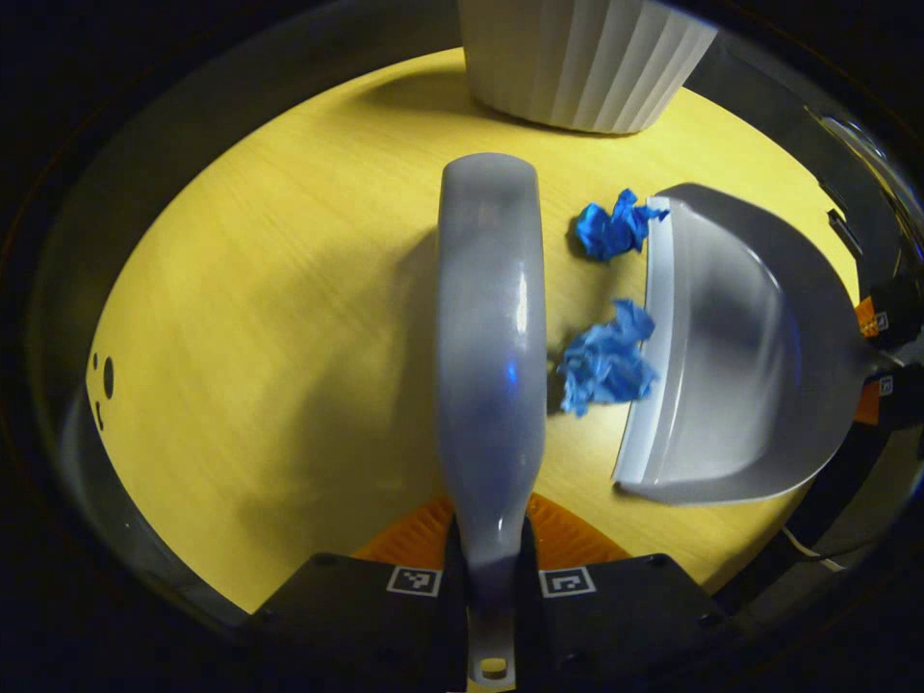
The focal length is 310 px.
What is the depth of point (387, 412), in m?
0.14
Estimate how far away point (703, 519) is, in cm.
14.4
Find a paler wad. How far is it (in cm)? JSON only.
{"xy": [606, 361], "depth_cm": 12.5}
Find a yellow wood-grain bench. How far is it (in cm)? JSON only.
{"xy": [263, 337], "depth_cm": 14.0}
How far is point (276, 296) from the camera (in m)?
0.14
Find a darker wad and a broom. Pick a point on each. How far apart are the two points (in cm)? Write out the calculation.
Darker wad: pixel (614, 226), depth ≈ 14.2 cm
Broom: pixel (491, 346), depth ≈ 9.0 cm
Gap in the image plane ≈ 9.9 cm
Depth gap = 14.2 - 9.0 = 5.2 cm
Straight-line distance = √(gap in the image plane² + depth gap²) = √(9.9² + 5.2²) = 11.2 cm
